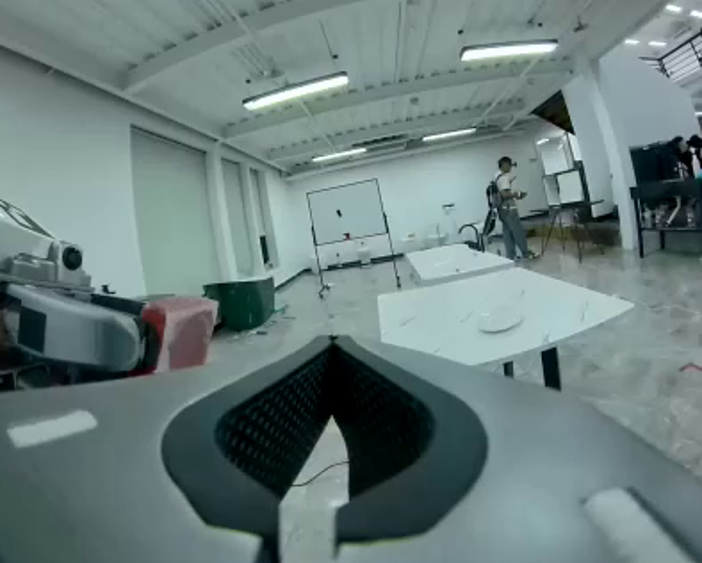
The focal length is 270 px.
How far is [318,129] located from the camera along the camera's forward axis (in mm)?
4148

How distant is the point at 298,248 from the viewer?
5464 mm

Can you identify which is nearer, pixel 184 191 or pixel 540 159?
pixel 184 191

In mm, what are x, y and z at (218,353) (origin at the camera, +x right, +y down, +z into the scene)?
(-1445, 854, 2880)

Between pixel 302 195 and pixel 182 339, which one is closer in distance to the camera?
pixel 182 339

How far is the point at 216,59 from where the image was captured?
6.216 ft

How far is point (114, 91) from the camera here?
5.302 feet

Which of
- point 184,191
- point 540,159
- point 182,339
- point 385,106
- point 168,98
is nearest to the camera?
point 182,339

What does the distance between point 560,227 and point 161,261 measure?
20.746ft

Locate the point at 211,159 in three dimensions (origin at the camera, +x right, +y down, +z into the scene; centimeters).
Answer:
(-227.0, -185.8, 367.5)

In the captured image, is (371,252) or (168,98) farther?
(371,252)

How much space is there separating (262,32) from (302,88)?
87.7 centimetres

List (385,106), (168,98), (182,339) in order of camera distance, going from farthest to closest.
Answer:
(385,106) > (168,98) > (182,339)

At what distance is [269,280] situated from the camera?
392.8 centimetres

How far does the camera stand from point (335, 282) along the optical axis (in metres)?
5.24

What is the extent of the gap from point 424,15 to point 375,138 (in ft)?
9.18

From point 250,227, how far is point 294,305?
71.39 inches

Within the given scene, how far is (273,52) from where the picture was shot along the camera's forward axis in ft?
6.59

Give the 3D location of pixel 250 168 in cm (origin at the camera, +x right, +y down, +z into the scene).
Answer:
(-199.2, -214.2, 471.0)

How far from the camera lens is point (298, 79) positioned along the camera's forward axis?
8.625 ft

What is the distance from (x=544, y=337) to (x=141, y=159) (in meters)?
3.77

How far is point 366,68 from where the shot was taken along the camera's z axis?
8.666ft

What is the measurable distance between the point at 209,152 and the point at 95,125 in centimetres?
211.5
